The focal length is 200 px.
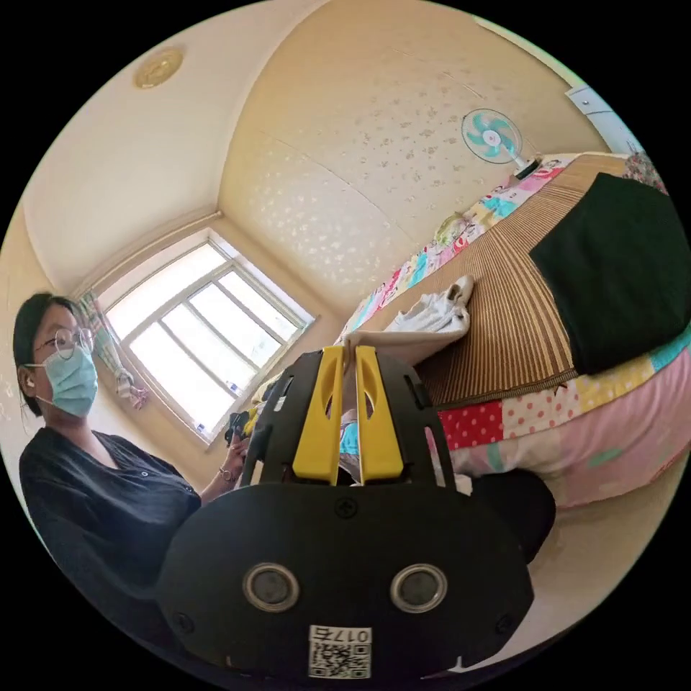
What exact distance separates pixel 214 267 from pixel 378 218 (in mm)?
2702

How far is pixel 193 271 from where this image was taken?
2551 mm

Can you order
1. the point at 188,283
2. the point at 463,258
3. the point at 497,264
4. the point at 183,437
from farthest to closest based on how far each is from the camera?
1. the point at 188,283
2. the point at 183,437
3. the point at 463,258
4. the point at 497,264

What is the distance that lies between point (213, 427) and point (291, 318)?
203.6cm

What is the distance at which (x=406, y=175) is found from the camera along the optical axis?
1.509 meters

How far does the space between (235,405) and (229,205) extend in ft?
10.534

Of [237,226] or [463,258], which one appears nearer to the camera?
[463,258]

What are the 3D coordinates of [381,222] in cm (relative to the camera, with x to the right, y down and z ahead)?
(40.6, -149.9, 200.5)

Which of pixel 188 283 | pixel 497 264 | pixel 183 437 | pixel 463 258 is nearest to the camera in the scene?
pixel 497 264

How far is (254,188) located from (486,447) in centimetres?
356.6

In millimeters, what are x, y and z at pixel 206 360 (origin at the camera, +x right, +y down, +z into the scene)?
(-1885, 105, 2337)

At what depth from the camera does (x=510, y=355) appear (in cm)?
35.5

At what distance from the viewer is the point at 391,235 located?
6.801ft

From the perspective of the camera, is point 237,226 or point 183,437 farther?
point 237,226

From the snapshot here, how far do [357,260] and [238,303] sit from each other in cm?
191.6

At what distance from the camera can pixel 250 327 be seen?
2.837m

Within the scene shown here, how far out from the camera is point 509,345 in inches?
14.70

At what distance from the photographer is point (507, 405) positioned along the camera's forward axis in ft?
0.980

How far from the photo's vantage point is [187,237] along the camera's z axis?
2298 millimetres

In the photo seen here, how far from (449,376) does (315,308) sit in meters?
2.932

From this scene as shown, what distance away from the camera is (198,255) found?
8.739ft

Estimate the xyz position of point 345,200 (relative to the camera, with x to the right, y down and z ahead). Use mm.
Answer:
(-15, -1785, 1965)
